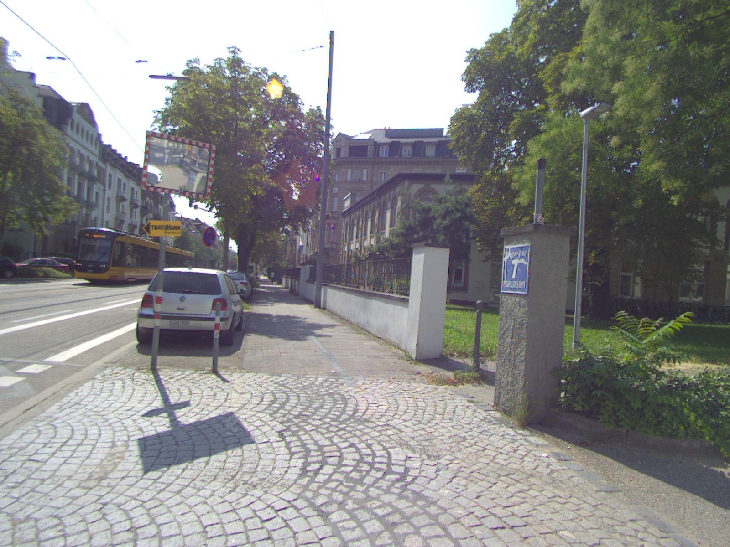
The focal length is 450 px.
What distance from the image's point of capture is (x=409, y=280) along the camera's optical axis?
25.9ft

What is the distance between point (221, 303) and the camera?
26.3 ft

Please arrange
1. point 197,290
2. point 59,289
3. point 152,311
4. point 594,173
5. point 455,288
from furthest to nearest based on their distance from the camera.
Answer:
point 455,288
point 59,289
point 594,173
point 197,290
point 152,311

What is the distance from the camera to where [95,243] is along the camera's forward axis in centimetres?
2924

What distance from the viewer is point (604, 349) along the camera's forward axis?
9.20m

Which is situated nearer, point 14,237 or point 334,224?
point 14,237

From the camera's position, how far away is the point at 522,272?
463 centimetres

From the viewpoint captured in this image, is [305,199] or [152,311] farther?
[305,199]

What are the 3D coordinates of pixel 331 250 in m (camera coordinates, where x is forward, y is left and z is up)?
(58.32, 4.42, 2.93)

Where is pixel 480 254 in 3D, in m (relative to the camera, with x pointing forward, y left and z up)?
(25.97, -6.60, 1.05)

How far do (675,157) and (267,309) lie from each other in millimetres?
12110

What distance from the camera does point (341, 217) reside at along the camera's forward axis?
48.3 meters

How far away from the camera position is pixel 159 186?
5.94m

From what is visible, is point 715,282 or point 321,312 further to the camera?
point 715,282

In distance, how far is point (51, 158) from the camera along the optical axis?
100 feet

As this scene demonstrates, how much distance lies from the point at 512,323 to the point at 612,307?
22598 millimetres

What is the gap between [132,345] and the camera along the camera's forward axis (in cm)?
748

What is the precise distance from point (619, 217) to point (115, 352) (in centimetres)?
1206

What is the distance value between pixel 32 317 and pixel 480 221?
56.4 feet

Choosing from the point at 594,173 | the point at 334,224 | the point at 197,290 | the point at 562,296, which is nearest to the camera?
the point at 197,290

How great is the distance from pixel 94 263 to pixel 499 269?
94.8 ft

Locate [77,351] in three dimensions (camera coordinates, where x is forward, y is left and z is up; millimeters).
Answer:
(6816, 4473, -1167)

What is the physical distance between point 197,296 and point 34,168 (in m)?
28.5
